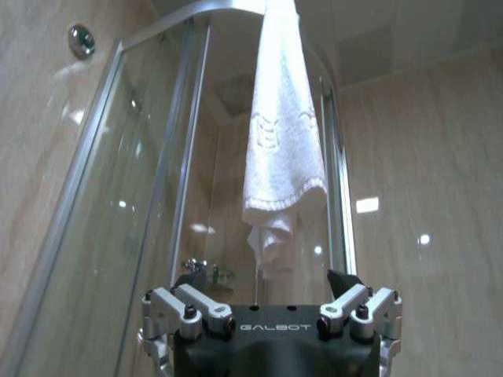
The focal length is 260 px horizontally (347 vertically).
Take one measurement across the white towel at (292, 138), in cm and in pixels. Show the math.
True size ≈ 17.6 cm
Opposite edges: (249, 136), (319, 140)
Size in the image = √((319 − 249)² + (140 − 136)²) = 70 px
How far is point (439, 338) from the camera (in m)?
0.99
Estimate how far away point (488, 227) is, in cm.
105.6
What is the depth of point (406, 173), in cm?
127.3
